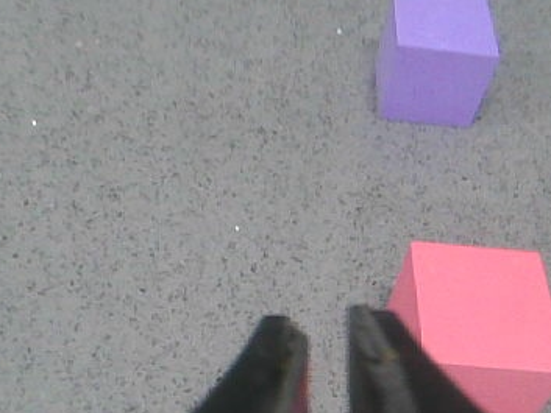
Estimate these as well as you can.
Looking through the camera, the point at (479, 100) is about 463 millimeters away.
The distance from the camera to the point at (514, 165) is 462 millimeters.
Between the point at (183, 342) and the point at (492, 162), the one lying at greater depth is the point at (492, 162).
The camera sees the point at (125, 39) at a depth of 504 millimeters.
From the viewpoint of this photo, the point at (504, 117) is 490 millimeters away.
